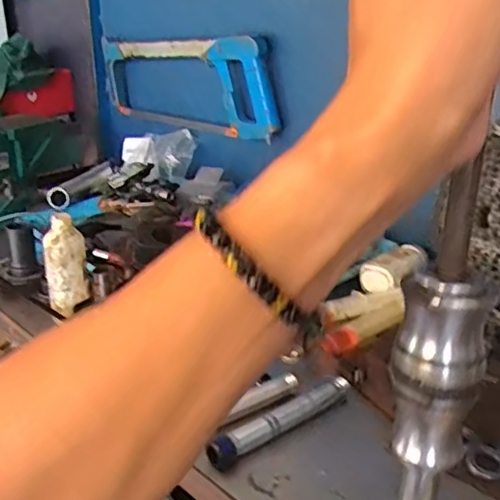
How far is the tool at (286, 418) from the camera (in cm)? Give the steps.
Edges: (208, 460), (344, 378)
Actual size across the view ≈ 12.1 cm
Size in pixels = sqrt((344 - 208)^2 + (460 - 378)^2) = 159 px
Focal length ≈ 600 px
Depth = focal length * actual size / size in pixels = 600 * 12.1 / 159 = 45.7 cm
